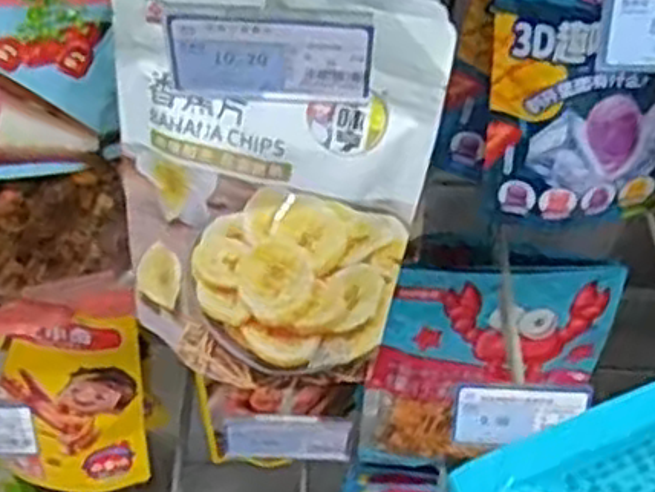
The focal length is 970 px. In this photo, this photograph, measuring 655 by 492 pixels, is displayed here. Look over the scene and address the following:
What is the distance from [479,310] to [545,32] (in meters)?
0.264

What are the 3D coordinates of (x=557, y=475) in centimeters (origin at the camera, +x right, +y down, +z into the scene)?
(7.2, 7.2, 30.1)

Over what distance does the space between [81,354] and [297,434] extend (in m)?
0.222

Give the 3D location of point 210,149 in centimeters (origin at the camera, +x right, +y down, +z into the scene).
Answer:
(-5.9, -4.8, 49.6)

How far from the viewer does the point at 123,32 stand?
1.562ft

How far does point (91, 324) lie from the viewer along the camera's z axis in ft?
2.378

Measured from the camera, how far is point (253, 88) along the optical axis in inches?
15.89

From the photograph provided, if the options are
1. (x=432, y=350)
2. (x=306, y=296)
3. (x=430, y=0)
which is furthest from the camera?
(x=432, y=350)

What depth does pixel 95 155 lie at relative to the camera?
0.570 metres

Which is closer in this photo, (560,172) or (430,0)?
(430,0)

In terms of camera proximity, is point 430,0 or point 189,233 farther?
point 189,233

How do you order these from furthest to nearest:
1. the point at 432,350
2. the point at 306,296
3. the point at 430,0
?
the point at 432,350 > the point at 306,296 > the point at 430,0

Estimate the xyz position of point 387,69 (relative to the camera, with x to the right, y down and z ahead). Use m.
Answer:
(0.028, -0.081, 0.458)

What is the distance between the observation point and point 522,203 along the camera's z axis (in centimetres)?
57.1

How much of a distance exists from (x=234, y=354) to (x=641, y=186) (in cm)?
25.6

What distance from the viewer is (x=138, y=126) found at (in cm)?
50.6

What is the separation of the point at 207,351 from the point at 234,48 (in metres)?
0.220

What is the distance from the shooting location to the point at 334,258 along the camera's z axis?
1.672ft

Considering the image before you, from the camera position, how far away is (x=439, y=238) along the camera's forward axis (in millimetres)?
724

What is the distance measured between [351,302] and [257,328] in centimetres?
5.4

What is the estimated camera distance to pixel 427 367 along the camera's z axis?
2.479 ft

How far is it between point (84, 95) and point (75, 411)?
348 mm

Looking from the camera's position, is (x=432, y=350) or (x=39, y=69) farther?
(x=432, y=350)
